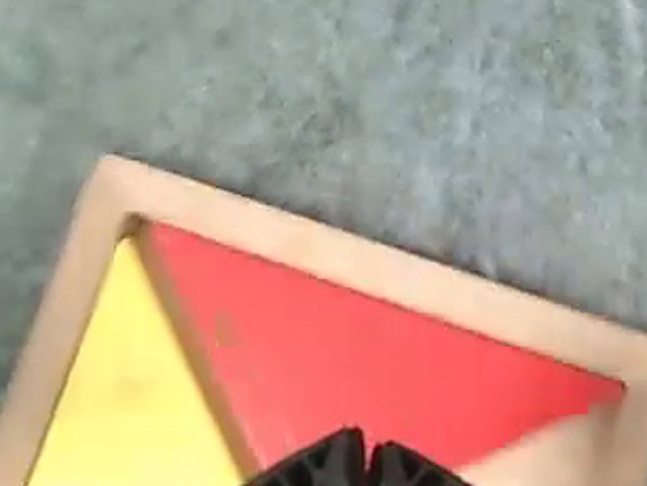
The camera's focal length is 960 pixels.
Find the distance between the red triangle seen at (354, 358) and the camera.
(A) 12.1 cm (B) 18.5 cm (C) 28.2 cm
(B) 18.5 cm
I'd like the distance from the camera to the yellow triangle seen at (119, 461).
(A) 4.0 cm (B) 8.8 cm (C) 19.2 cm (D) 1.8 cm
(C) 19.2 cm
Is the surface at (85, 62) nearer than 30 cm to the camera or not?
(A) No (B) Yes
(B) Yes
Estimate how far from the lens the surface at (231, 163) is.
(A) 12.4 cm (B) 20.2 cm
(B) 20.2 cm
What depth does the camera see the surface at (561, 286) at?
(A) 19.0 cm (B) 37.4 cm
(A) 19.0 cm
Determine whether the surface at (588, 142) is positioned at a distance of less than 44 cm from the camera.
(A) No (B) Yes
(B) Yes
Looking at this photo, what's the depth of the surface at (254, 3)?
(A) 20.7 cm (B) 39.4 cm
(A) 20.7 cm
